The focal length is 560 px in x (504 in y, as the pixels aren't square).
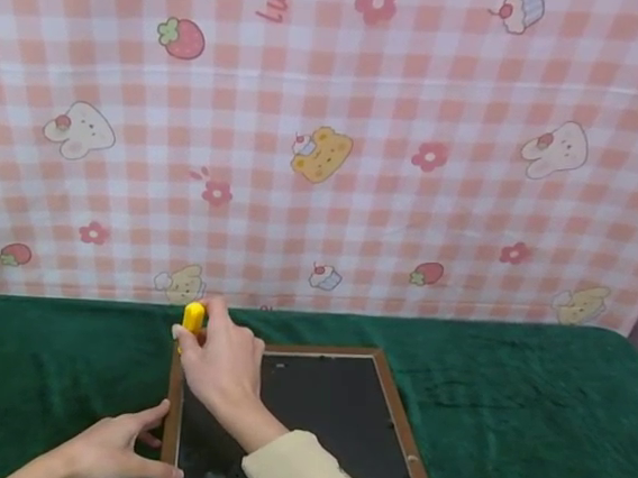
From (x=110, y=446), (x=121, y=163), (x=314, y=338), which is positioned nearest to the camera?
(x=110, y=446)

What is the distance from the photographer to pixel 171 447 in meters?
0.492

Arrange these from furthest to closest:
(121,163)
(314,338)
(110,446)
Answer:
(314,338) → (121,163) → (110,446)

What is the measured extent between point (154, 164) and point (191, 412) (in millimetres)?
302

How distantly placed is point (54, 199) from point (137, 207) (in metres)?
0.096

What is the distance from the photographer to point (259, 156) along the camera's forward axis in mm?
616

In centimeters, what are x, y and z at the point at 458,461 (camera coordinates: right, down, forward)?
(13.2, 23.9, 55.5)

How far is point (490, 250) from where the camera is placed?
718 mm

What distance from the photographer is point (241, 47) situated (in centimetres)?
55.8

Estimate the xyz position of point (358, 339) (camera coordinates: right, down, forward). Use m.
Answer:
(0.046, 0.137, 0.697)

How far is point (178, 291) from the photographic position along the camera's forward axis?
0.704 meters

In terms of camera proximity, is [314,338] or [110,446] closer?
[110,446]

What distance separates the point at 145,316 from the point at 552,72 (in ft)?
1.755

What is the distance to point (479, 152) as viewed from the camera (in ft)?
2.122

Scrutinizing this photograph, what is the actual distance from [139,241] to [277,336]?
213 millimetres

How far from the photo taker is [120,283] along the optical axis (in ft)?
2.266

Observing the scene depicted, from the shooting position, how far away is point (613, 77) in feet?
2.044

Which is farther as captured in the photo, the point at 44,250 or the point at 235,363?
the point at 44,250

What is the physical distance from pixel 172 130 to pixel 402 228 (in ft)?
0.965

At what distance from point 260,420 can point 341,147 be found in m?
0.341

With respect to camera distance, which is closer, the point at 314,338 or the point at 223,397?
the point at 223,397

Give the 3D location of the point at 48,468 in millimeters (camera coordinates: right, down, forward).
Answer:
(-196, 186, 374)

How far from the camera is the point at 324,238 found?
2.232 feet
